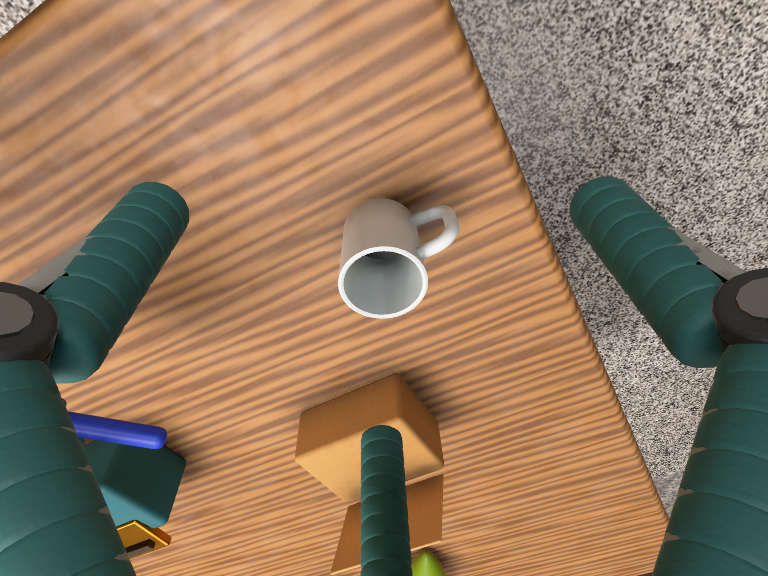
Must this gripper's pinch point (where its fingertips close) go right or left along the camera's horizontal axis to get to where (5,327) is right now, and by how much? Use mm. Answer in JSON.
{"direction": "left", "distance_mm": 48}

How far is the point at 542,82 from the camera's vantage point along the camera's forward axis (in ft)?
3.878

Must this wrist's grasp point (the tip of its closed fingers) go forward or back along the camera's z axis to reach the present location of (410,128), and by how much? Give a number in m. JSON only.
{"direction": "forward", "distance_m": 0.261}

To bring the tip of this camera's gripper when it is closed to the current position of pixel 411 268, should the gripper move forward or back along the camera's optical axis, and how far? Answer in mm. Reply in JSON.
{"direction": "forward", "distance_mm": 292}

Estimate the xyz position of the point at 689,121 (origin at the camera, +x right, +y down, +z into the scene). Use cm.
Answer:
(78.8, -42.9, 125.4)

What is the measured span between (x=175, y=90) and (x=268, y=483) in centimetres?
53.9

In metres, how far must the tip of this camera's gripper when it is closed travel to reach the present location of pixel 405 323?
0.391

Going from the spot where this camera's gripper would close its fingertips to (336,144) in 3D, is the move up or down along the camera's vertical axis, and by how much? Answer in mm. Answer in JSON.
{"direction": "up", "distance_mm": 120}

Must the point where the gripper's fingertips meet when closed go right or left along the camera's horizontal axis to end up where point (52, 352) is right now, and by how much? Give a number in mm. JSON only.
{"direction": "left", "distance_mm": 48}

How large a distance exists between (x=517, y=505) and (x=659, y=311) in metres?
0.772

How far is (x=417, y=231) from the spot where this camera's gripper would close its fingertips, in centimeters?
30.2

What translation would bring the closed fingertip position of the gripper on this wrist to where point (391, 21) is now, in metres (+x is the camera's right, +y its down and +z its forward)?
(0.006, -0.192, 0.214)

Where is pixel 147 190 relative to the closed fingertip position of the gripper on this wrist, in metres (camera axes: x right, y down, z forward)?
(-0.049, -0.024, -0.028)

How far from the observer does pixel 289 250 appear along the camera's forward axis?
0.457 m

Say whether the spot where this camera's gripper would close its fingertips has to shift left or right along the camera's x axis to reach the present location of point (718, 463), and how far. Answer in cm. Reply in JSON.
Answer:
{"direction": "right", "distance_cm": 4.1}

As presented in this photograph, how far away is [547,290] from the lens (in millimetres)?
498

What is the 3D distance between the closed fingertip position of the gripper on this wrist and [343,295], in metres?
0.255

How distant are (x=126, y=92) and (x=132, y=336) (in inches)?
10.18

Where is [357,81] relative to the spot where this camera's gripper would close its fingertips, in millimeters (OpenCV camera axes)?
(-19, -159, 238)

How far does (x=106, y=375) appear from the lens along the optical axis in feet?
1.803
